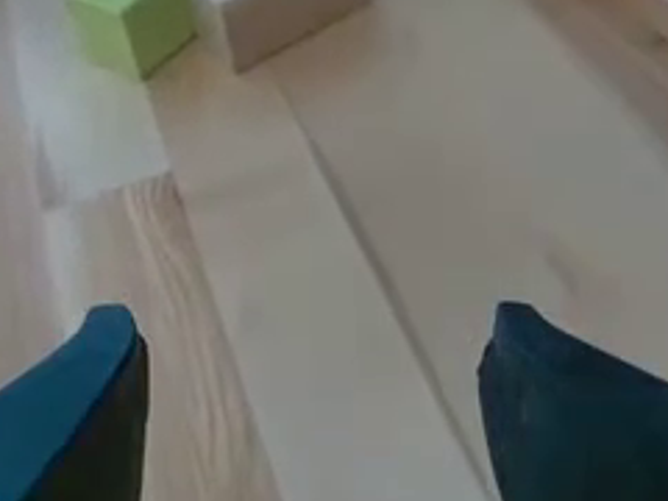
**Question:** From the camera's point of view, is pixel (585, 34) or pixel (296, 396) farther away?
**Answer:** pixel (585, 34)

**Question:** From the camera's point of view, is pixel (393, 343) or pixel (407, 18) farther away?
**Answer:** pixel (407, 18)

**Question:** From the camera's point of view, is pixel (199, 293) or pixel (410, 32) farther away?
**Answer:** pixel (410, 32)

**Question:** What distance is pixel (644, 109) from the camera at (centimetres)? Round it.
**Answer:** approximately 28cm

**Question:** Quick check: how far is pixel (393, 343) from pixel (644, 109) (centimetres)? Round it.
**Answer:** approximately 11cm

